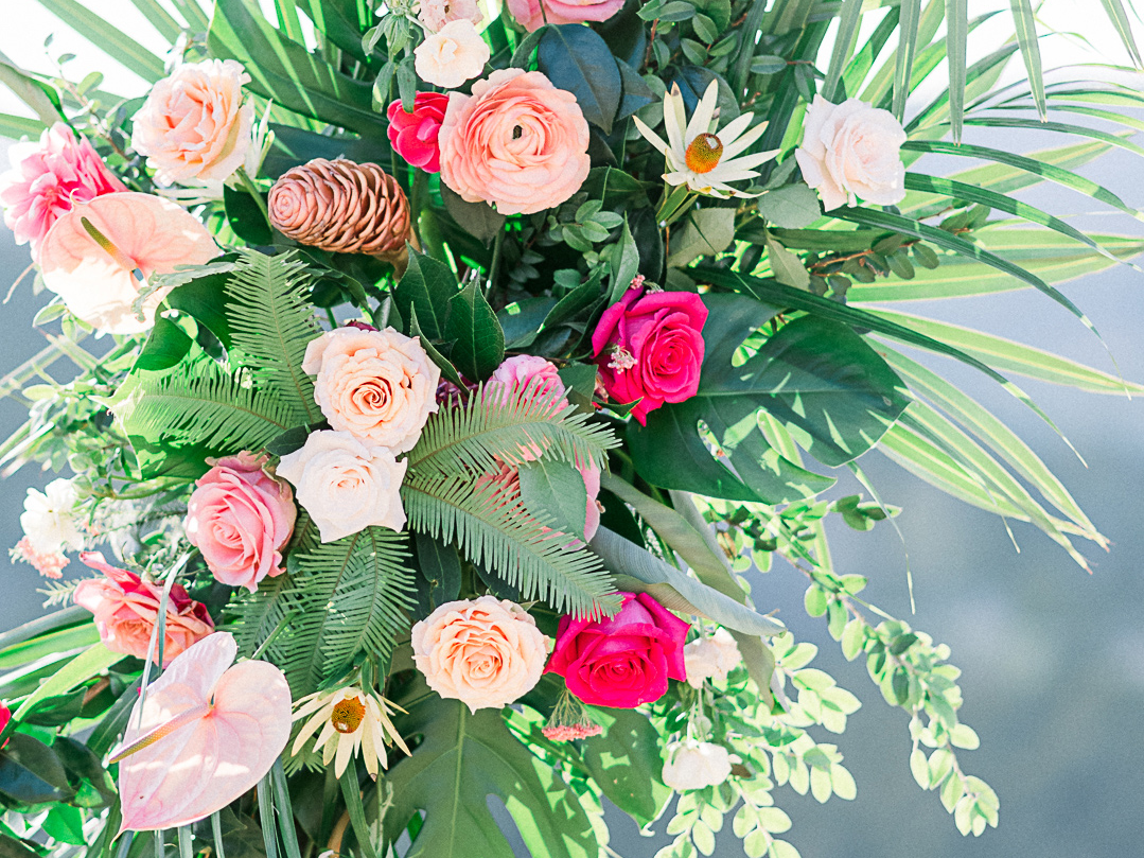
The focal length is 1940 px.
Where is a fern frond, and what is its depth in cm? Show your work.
Position in the image: (206, 408)
Edge pixels: (117, 404), (303, 417)
Size in the image = sqrt((303 - 117)^2 + (417 - 404)^2) = 186 px
Real size: about 8.3 cm
Distance from the camera = focal length * real size / size in the image = 1940 * 8.3 / 186 = 86.6 cm
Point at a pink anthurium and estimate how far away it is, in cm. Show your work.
Position in the image: (201, 736)
Edge pixels: (127, 827), (260, 665)
Size in the image = sqrt((260 - 127)^2 + (827 - 665)^2) = 210 px
Real size: about 8.8 cm
Distance from the camera = focal length * real size / size in the image = 1940 * 8.8 / 210 = 81.3 cm
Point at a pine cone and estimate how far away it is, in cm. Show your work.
Position in the image: (340, 209)
Edge pixels: (269, 191), (408, 224)
Size in the image = sqrt((408 - 269)^2 + (224 - 191)^2) = 143 px
Real size: about 6.4 cm
Distance from the camera = focal length * real size / size in the image = 1940 * 6.4 / 143 = 86.8 cm
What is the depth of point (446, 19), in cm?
87.6
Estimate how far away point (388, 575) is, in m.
0.860
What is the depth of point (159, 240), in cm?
85.9
